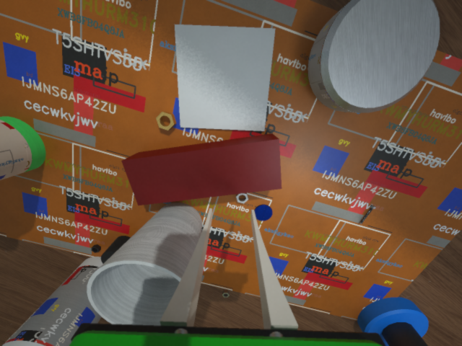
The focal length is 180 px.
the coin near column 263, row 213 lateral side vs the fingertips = right
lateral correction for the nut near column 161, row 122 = left
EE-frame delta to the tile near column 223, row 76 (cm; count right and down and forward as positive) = (-0.9, -11.0, 6.3)
